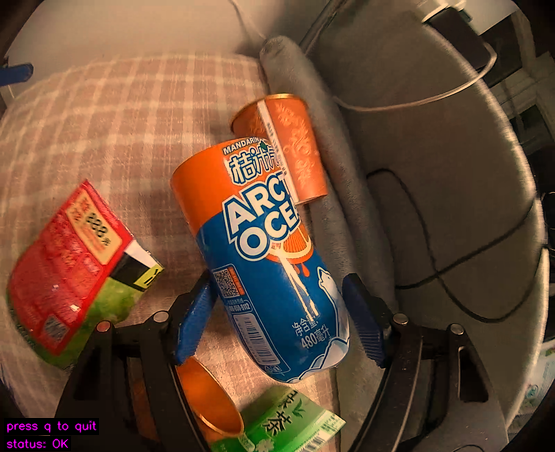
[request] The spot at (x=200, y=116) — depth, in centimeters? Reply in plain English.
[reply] The image puts the spot at (x=200, y=116) at a depth of 17.3 cm.
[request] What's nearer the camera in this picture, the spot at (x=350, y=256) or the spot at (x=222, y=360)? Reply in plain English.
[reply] In this photo, of the spot at (x=350, y=256) and the spot at (x=222, y=360), the one closer to the camera is the spot at (x=222, y=360).
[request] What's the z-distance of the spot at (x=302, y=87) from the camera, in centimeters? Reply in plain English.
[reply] From the look of it, the spot at (x=302, y=87) is 18.2 cm from the camera.
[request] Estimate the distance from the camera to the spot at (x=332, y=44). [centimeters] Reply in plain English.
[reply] The camera depth at the spot at (x=332, y=44) is 20.1 cm.
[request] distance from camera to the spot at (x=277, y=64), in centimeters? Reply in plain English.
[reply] The spot at (x=277, y=64) sits 20.6 cm from the camera.
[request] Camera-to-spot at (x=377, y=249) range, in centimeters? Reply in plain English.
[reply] The image puts the spot at (x=377, y=249) at a depth of 15.8 cm.
